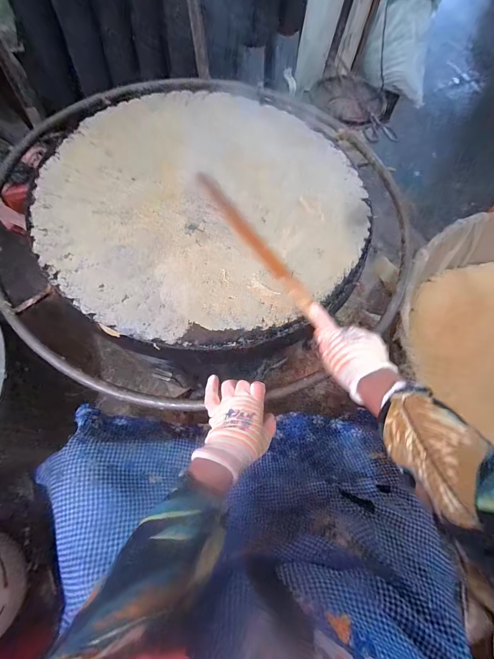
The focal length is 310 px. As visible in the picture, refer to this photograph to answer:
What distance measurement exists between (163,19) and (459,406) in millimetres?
1403

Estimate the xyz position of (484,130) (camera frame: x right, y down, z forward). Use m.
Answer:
(1.331, -1.114, 1.752)

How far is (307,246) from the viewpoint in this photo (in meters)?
0.577

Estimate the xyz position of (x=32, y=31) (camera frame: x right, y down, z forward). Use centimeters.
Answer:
(-65.1, -90.3, 94.9)

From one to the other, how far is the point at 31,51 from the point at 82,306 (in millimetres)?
1057

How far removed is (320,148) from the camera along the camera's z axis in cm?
68.2

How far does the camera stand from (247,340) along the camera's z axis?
48.8cm

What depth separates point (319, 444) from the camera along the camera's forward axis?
2.192 ft

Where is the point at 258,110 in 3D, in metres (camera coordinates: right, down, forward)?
(0.027, -0.504, 0.720)

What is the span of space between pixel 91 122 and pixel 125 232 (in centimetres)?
27.9

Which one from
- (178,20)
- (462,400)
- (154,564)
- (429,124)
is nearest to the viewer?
(154,564)

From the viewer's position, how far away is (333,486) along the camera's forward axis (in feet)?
1.736

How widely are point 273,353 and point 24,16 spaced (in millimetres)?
1231

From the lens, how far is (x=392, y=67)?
145.4 cm

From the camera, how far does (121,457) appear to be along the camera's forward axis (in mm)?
510

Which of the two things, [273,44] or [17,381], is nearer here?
[17,381]

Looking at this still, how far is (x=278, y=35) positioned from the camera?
1.004m

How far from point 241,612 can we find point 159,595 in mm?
85

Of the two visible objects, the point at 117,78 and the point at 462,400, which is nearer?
the point at 462,400

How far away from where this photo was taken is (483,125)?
1.773 meters

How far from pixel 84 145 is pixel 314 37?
113.3 cm

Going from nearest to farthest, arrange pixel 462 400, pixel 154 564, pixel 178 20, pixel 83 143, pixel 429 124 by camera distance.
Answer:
pixel 154 564 < pixel 83 143 < pixel 462 400 < pixel 178 20 < pixel 429 124

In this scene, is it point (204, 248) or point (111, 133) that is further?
point (111, 133)
